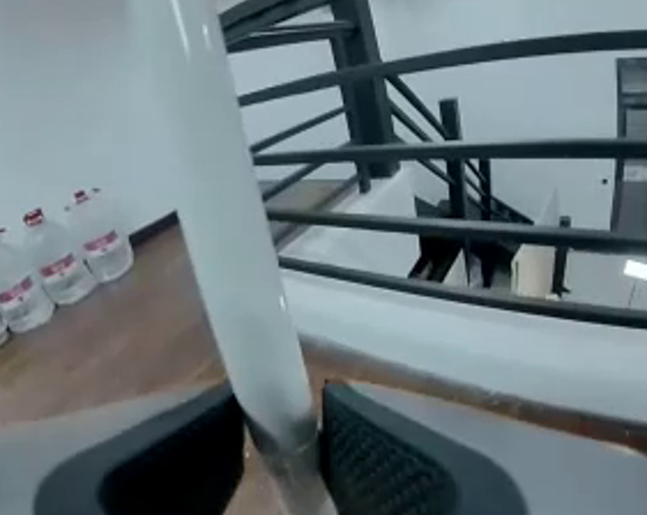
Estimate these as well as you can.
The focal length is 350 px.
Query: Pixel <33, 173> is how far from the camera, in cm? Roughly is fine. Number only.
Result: 155
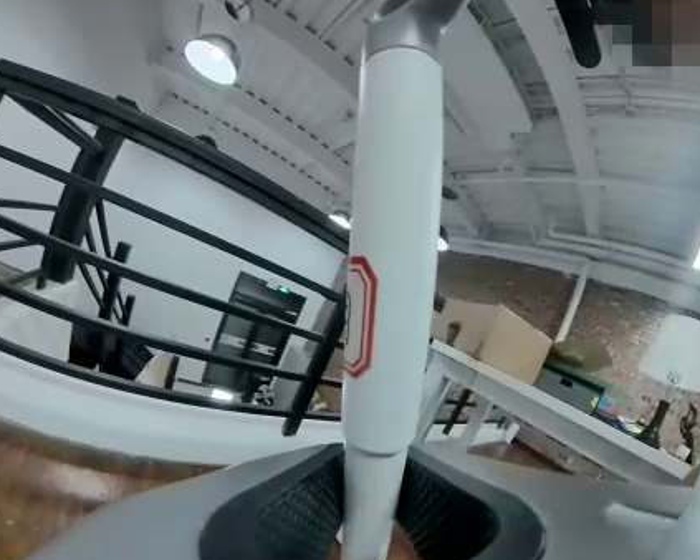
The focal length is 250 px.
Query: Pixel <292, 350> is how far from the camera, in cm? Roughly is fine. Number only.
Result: 684
